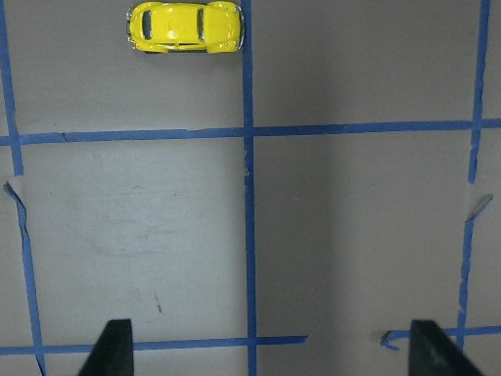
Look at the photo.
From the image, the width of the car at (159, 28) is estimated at 4.4 centimeters.
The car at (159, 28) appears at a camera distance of 42.9 centimeters.
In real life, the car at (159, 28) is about 11.4 centimeters long.
